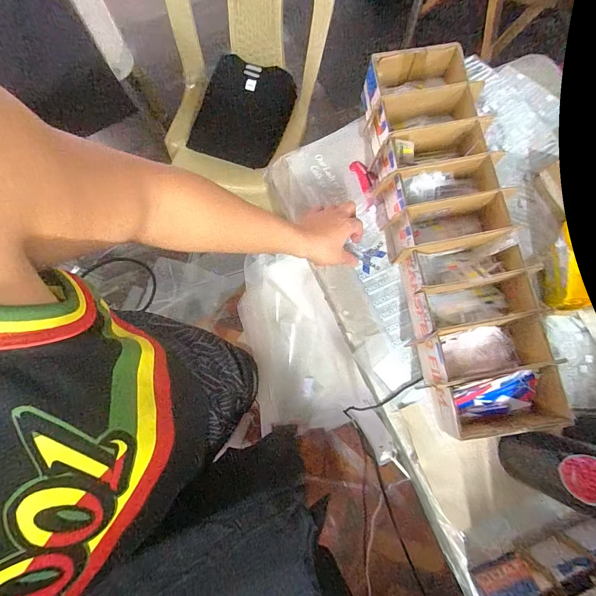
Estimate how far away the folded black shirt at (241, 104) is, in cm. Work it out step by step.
Opposite edges: (276, 66), (238, 165)
Real size ~ 32.9 cm
Size in the image = sqrt((276 - 238)**2 + (165 - 66)**2) = 106 px
Focal length ~ 340 px
Depth = focal length * real size / size in the image = 340 * 32.9 / 106 = 105.5 cm
